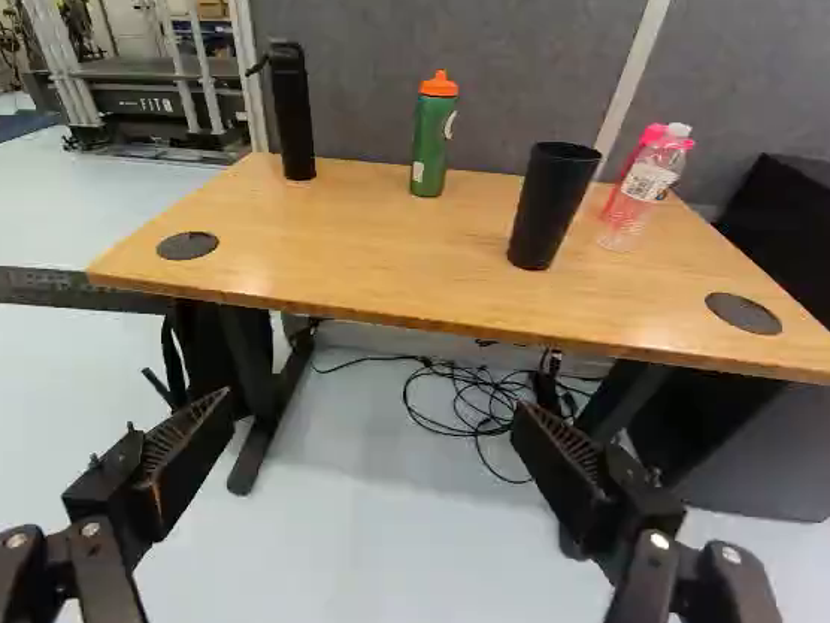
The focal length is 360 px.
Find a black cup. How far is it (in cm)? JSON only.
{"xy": [553, 205], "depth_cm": 46.1}
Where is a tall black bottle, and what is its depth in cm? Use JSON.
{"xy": [294, 114], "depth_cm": 68.8}
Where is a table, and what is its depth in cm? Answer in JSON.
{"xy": [372, 287], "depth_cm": 50.0}
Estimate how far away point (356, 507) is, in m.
0.91
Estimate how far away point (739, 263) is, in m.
0.57
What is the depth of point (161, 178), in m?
2.48
